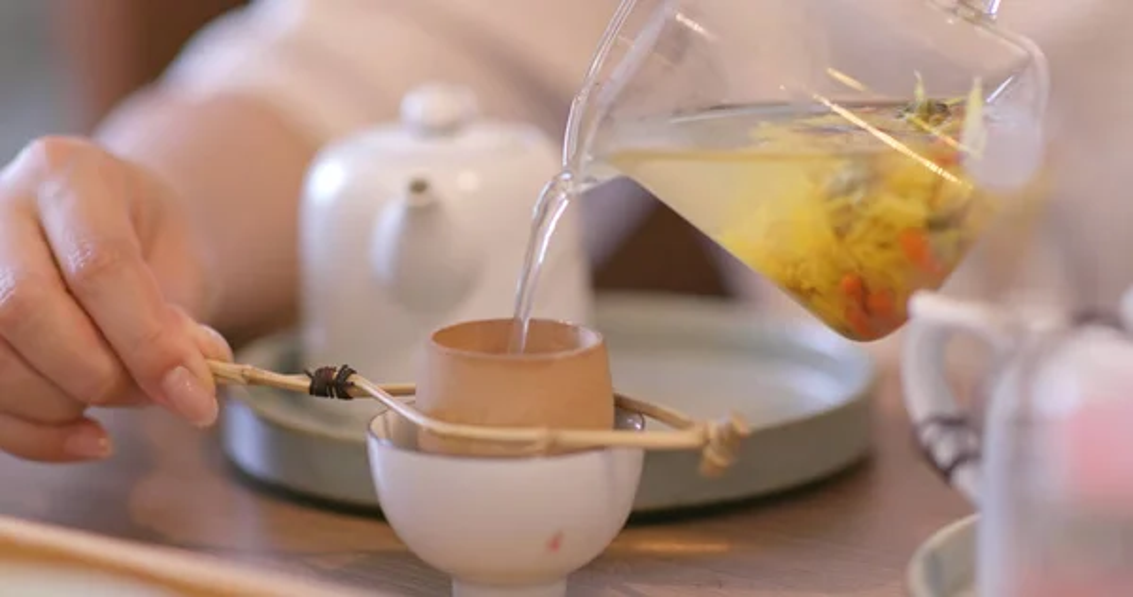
1. Determine the length of the grey ceramic tray near (654,369).
8.7 inches
2. Please, the length of the ceramic teapot lid?
2.4 inches
3. how wide the white ceramic teapot near (425,235) is?
4.0 inches
4. which is nearer, the wooden tea strainer or the ceramic teapot lid
the wooden tea strainer
5. Can you see whether the white ceramic teapot near (425,235) or the wooden cup near (514,380) is farther from the camera?
the white ceramic teapot
6. What distance is the grey ceramic tray near (654,369) from the camera at?
31.7 inches
